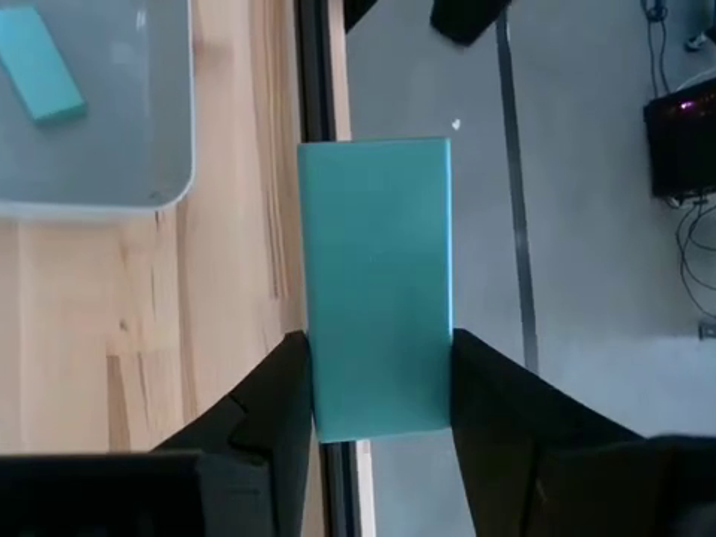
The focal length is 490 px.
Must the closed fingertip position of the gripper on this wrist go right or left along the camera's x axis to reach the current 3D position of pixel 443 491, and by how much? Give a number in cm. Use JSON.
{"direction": "right", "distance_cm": 26.2}

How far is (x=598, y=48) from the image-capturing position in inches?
89.07

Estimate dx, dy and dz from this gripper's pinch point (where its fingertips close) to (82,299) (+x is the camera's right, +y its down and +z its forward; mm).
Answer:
(-168, 0, 168)

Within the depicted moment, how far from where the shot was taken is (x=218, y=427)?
0.06m

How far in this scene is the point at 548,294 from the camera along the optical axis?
1.92 m

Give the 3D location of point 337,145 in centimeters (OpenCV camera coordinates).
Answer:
(-0.4, -2.2, 8.7)

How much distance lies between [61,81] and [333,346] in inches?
10.52

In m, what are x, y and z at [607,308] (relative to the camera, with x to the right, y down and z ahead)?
(1.066, 0.169, 2.127)

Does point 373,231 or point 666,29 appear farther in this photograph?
point 666,29

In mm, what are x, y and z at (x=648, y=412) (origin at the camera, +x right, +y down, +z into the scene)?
(1294, 644, 2225)

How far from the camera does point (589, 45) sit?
2.23 meters

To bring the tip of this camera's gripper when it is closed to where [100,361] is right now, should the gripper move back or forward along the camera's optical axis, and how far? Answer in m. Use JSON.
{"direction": "forward", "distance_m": 0.170}

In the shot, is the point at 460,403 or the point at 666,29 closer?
the point at 460,403

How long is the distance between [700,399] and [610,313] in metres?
0.83

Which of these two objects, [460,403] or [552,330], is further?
[552,330]

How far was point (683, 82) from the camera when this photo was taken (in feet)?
8.73

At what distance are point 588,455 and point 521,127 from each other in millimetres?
2033

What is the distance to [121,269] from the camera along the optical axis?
0.29 meters

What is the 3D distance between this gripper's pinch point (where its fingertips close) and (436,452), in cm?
153.6

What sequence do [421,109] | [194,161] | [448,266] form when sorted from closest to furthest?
[448,266]
[194,161]
[421,109]

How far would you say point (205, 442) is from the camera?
0.06m

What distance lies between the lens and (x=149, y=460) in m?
0.04

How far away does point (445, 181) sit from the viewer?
0.09m

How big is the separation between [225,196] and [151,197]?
2.02 inches

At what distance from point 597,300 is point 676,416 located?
0.79m

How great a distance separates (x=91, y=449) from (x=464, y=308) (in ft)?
4.84

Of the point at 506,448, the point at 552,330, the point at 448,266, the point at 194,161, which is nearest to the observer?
the point at 506,448
